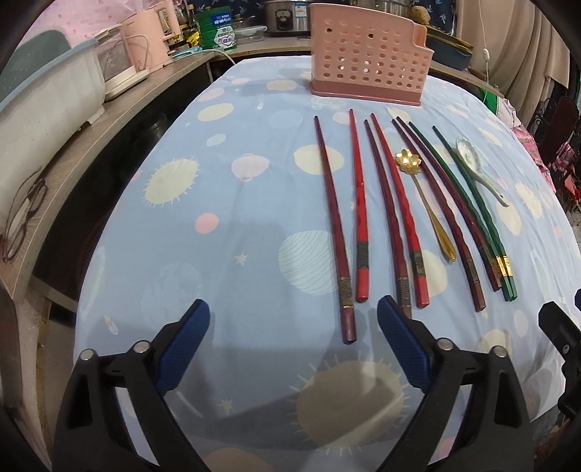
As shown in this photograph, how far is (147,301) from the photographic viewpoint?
0.129 meters

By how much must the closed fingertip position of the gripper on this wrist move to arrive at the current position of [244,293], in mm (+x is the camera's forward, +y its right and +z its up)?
(2, -28, -1)

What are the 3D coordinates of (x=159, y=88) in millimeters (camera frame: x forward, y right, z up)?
(301, -249, 278)

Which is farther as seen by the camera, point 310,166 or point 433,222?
point 310,166

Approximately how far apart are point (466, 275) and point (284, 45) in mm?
749

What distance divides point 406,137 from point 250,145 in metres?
0.175

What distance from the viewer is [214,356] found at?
4.37 inches

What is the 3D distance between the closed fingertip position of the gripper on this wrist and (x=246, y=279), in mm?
30

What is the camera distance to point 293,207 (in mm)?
166

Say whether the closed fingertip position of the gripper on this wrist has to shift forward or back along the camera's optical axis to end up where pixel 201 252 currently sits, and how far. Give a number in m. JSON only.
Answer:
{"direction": "forward", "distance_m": 0.019}

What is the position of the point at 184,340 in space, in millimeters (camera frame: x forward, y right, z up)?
(81, -46, -45)

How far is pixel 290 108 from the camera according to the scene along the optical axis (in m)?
0.253

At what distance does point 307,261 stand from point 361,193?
72 mm

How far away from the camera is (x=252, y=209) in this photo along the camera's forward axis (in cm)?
16.7

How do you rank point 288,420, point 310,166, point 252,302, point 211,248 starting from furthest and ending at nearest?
point 310,166, point 211,248, point 252,302, point 288,420

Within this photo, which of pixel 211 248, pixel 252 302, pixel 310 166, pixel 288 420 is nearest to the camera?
pixel 288 420

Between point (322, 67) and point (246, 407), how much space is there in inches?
14.29

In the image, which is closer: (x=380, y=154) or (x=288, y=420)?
(x=288, y=420)

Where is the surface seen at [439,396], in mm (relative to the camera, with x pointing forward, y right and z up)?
(40, 42, -46)

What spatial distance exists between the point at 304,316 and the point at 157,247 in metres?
0.123

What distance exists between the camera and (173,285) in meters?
0.136

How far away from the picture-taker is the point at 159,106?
18.04 inches

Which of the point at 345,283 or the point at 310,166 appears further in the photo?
the point at 310,166

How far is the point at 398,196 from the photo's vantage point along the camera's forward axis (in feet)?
0.551

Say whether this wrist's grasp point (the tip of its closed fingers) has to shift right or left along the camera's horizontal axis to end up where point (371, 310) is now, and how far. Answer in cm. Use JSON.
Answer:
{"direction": "right", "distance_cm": 4.8}

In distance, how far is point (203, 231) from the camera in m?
0.159

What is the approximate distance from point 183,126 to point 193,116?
0.027m
